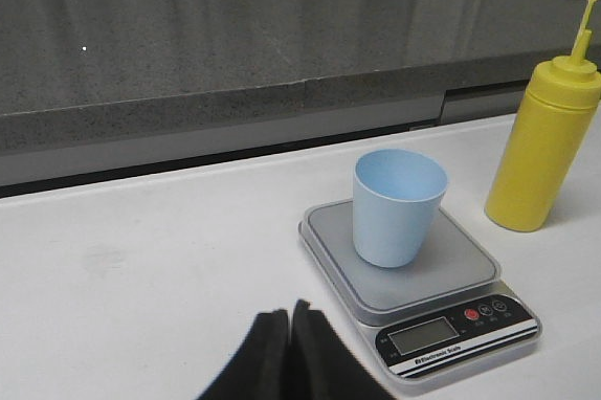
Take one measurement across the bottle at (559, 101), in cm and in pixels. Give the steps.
True span ≈ 20.1 cm
Edge pixels: (506, 227), (590, 30)
Apparent span = √((590 − 506)² + (227 − 30)²) = 214 px
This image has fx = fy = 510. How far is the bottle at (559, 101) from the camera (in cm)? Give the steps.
Depth = focal length × true span ÷ apparent span = 510 × 20.1 ÷ 214 = 47.9 cm
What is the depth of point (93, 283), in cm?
47.0
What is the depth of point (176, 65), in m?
0.614
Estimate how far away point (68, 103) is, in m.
0.529
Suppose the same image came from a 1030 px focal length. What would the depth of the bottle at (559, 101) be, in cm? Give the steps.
Depth = focal length × true span ÷ apparent span = 1030 × 20.1 ÷ 214 = 96.7 cm
